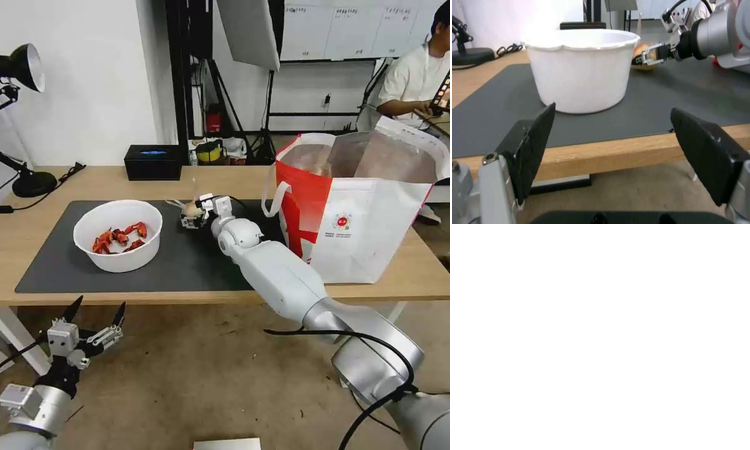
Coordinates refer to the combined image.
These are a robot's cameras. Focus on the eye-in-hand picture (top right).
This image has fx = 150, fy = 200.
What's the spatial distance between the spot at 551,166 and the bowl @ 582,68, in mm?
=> Somewhere around 115 millimeters.
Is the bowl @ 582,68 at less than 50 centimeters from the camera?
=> yes
